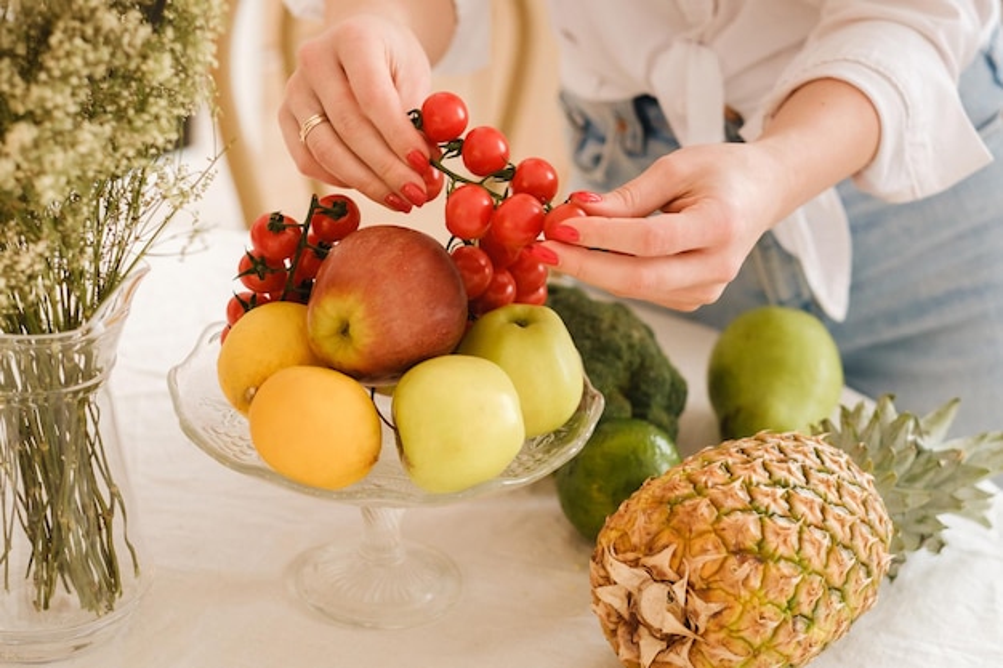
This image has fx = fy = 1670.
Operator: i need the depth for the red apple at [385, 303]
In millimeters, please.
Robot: 904 millimeters.
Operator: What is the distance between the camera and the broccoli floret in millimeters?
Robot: 1118 millimeters.
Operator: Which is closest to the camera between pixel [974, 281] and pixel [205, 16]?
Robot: Pixel [205, 16].
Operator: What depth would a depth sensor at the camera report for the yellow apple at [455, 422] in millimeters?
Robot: 875 millimeters.
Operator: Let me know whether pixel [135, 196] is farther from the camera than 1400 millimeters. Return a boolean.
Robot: False
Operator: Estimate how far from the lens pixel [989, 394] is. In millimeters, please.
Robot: 1395 millimeters.
